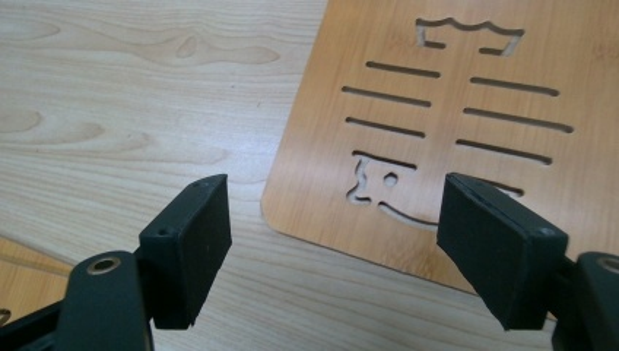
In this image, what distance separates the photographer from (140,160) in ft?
0.567

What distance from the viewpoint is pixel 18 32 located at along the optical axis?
0.224 meters

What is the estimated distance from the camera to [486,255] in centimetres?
7.6

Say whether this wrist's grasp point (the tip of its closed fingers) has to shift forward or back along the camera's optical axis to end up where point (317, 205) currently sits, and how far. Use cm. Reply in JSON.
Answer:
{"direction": "forward", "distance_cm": 3.2}

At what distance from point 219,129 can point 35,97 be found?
0.138 meters

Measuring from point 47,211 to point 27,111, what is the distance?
0.073m

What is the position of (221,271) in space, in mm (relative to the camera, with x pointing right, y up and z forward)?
(-41, -45, 147)

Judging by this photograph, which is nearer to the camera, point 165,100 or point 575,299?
point 575,299

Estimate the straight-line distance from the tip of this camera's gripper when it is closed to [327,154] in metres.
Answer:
0.040

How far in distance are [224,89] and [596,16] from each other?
6.86 inches

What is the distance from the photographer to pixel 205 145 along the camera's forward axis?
0.166m

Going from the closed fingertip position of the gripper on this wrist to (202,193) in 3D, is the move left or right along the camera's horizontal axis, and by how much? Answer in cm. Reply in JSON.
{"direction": "left", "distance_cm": 3.7}

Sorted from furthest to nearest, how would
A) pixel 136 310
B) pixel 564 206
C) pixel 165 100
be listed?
pixel 165 100 > pixel 564 206 > pixel 136 310

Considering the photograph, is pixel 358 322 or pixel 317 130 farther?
pixel 317 130

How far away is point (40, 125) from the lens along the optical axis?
197 mm

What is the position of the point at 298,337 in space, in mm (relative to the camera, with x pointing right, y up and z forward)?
(-4, -68, 133)

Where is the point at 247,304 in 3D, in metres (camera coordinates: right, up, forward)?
(-0.027, -0.058, 0.141)

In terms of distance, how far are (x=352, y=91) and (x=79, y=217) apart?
161 mm

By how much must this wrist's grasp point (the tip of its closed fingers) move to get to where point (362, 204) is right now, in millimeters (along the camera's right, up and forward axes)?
(15, -6, 29)

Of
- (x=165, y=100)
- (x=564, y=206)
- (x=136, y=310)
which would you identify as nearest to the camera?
(x=136, y=310)

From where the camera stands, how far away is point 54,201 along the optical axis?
0.180 metres

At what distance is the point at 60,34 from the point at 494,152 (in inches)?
10.76

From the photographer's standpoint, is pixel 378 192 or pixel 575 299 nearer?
pixel 575 299

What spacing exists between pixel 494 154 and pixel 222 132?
12.8 cm

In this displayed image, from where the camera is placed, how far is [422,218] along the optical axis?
0.433 ft

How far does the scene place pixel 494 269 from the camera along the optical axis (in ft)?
0.241

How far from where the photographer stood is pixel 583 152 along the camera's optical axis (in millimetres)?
125
